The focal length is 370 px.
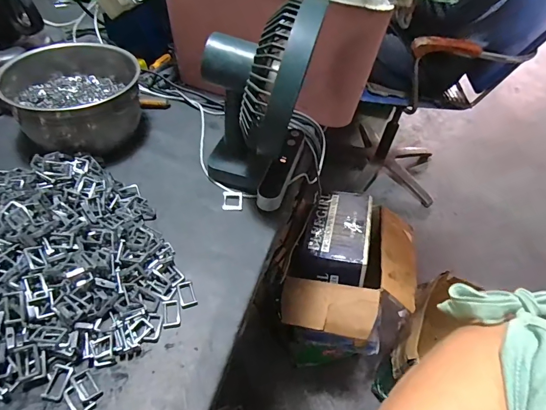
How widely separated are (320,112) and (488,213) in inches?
46.33

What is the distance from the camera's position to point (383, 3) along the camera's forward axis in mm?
409

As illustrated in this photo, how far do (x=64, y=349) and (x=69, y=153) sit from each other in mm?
245

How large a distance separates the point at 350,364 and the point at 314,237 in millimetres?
508

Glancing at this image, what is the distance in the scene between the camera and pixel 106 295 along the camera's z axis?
0.335m

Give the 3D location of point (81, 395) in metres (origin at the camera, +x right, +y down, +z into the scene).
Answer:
(-0.153, 0.152, 0.288)

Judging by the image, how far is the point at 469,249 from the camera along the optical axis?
141.3 centimetres

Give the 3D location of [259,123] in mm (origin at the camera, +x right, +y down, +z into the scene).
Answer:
(-13, -77, 348)

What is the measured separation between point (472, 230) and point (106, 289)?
1.435 m

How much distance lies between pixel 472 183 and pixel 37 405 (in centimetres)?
172.9

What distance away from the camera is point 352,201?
0.896m

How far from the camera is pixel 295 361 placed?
1058mm

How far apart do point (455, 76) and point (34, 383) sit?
1375mm

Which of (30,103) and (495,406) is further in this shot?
(30,103)

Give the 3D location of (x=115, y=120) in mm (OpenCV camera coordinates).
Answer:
(-208, -111, 477)

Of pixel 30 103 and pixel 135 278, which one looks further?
pixel 30 103

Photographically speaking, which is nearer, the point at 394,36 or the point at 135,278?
the point at 135,278

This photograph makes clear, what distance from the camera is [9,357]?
11.27 inches

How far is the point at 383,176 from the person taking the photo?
1566 millimetres

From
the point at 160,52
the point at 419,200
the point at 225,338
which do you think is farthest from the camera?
the point at 419,200

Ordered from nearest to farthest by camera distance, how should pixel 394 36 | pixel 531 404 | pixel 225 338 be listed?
pixel 531 404
pixel 225 338
pixel 394 36

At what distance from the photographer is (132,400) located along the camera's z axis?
11.69 inches

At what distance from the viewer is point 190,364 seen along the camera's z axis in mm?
322
